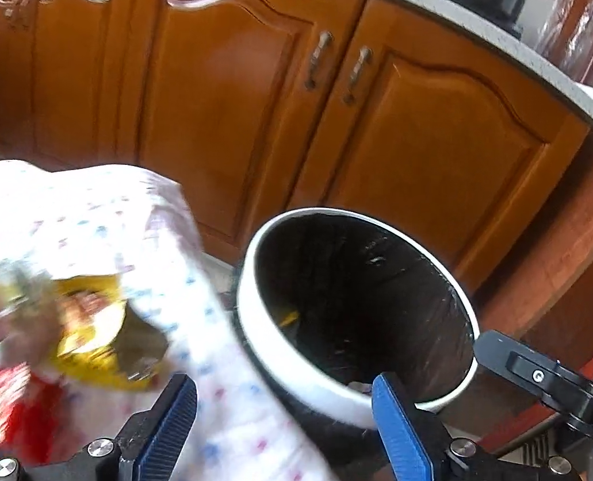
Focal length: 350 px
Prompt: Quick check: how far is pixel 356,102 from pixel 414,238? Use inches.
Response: Around 11.6 in.

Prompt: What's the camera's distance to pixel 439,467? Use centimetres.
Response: Around 6.4 cm.

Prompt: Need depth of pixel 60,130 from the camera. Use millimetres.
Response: Around 804 mm.

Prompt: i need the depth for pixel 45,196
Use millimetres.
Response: Around 262 mm.

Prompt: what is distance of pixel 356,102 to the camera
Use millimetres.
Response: Around 591 mm.

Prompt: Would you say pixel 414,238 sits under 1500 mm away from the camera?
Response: Yep.

